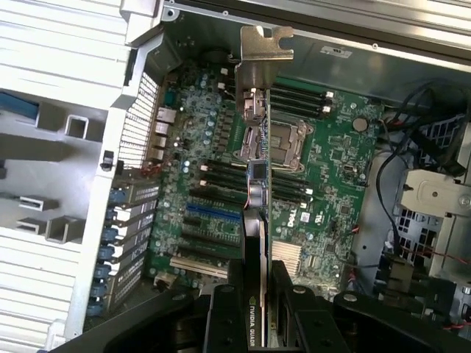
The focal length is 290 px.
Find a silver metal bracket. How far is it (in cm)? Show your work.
Position in the image: (432, 194)
Opposite edges: (433, 215), (443, 174)
Size in pixels = √((443 - 433)² + (215 - 174)²) = 42 px
Physical size ≈ 4.8 cm
Depth = focal length × physical size / size in pixels = 290 × 4.8 / 42 = 33.1 cm
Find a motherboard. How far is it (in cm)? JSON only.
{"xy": [324, 129], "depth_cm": 40.7}
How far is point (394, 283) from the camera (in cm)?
34.0
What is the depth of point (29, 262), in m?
0.45
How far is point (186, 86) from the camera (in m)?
0.41
